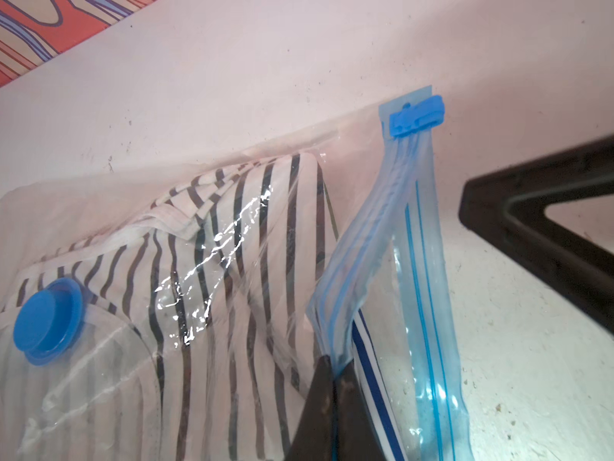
Roughly how far is the spot at x=545, y=410 from the spot at x=323, y=72 in the actual scene?
27.9 cm.
Roughly how far is the spot at x=35, y=65 from the spot at x=519, y=443 in the actual scene?
69.8 cm.
Roughly how far is the spot at x=208, y=389 from the spot at x=278, y=306 in the actual scene?
6.2 cm.
What's the depth of the spot at x=323, y=72 in this frame?
23.3 cm.
